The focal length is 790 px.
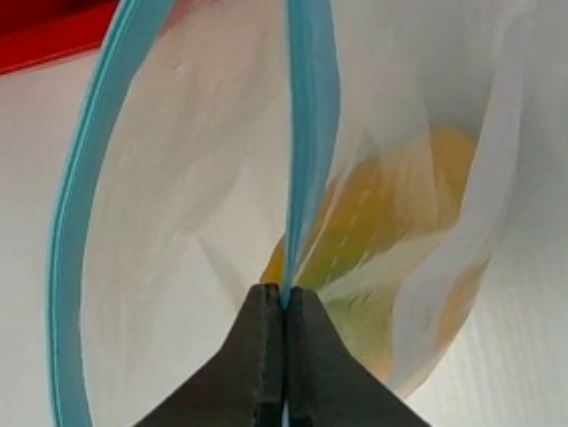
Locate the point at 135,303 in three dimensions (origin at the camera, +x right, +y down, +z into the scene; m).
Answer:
(-0.070, 0.042, 0.373)

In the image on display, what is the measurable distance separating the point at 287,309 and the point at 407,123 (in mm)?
191

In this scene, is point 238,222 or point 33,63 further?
point 238,222

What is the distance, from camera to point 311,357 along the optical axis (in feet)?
0.350

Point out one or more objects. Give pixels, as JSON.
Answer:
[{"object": "light blue zipper", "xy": [309, 15]}]

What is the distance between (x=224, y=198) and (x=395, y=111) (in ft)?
0.286

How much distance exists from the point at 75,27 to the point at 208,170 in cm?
9.6

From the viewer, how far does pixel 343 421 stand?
8.5cm

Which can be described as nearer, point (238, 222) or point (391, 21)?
point (391, 21)

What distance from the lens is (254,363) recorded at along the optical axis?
0.344 ft

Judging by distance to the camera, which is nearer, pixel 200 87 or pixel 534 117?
pixel 534 117

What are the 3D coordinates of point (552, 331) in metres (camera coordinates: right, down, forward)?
(0.106, 0.046, 0.309)

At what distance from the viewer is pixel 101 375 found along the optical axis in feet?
1.268

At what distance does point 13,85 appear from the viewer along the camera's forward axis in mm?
383

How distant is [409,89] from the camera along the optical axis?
12.29 inches

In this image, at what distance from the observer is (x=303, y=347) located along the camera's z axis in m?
0.112

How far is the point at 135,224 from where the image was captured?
36.2 centimetres

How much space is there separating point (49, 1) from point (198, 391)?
0.849 feet
